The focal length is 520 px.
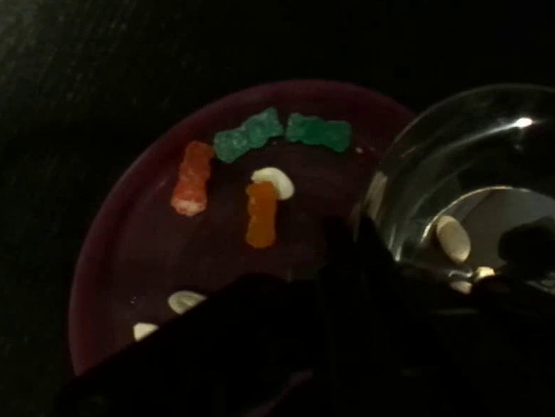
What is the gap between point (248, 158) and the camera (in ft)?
0.726

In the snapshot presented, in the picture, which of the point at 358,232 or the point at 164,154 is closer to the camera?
the point at 358,232

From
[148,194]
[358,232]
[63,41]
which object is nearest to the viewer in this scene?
[358,232]

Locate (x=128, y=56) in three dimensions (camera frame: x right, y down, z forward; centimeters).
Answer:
(-5.7, -5.8, 19.7)

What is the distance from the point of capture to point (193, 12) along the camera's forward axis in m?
0.204

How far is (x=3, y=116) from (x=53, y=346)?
0.093 meters

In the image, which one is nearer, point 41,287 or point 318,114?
point 41,287

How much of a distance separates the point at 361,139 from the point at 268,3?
7.2cm

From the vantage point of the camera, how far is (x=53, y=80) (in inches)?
7.44

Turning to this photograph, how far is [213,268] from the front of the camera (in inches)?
8.90

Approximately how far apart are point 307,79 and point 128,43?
77mm

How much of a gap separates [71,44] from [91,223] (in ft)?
0.225

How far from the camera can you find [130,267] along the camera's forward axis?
0.212 meters

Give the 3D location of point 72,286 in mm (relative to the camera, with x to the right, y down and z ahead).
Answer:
(-79, 30, 198)

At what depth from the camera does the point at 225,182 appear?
22.0 centimetres

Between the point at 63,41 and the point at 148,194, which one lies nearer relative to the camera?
the point at 63,41

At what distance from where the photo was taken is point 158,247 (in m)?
0.215

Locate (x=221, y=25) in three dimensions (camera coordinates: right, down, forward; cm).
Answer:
(-2.3, -7.4, 20.9)

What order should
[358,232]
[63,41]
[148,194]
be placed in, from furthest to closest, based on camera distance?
[148,194]
[63,41]
[358,232]

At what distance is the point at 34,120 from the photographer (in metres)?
0.189

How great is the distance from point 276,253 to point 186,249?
4.1 cm

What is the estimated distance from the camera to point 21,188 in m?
0.192

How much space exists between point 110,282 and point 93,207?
0.103 feet
